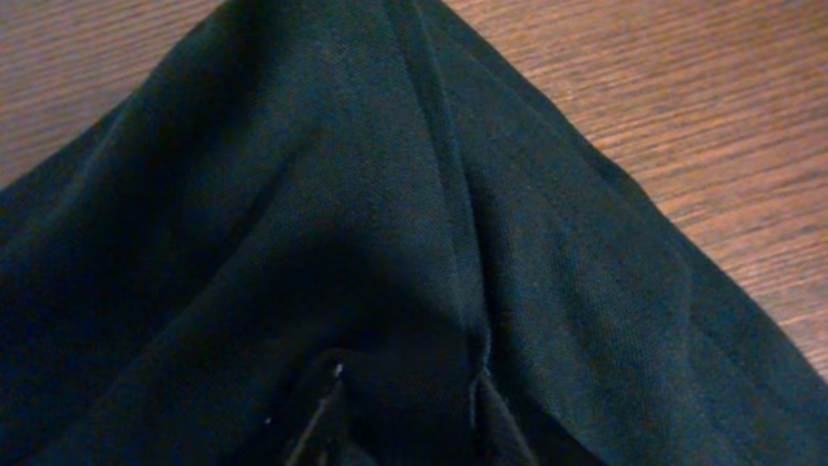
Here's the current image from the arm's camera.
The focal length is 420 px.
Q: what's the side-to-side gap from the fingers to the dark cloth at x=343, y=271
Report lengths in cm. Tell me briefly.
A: Roughly 1.7 centimetres to the left for the dark cloth.
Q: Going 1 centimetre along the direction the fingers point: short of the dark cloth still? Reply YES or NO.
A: YES
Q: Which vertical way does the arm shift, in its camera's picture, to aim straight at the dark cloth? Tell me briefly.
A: Needs to go up.
